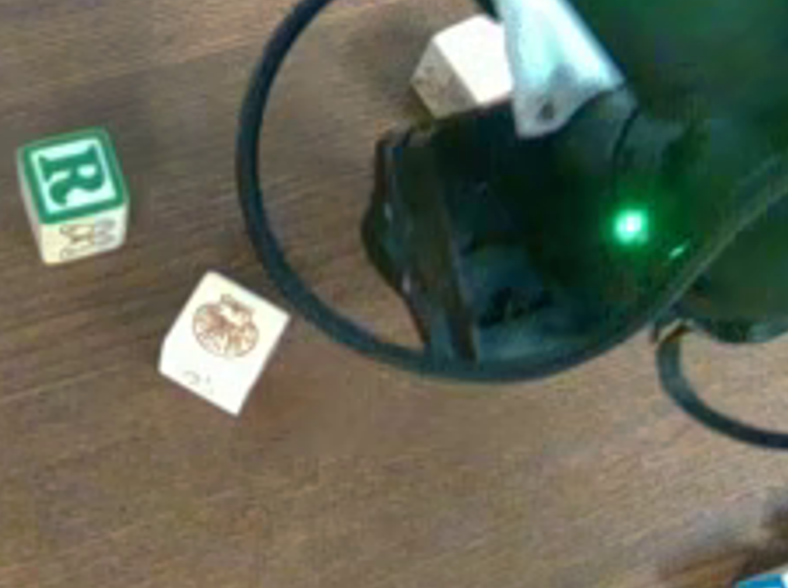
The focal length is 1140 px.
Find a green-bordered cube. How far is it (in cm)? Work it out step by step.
Pixel: (71, 173)
Edges: (61, 139), (90, 254)
Span in the image = sqrt((90 - 61)**2 + (254 - 139)**2) = 119 px
Physical span ~ 3.9 cm
Distance from the camera = focal length * physical span / span in the image = 1140 * 3.9 / 119 = 37.4 cm
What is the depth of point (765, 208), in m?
0.211
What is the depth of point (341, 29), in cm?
43.3
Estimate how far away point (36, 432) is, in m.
0.372
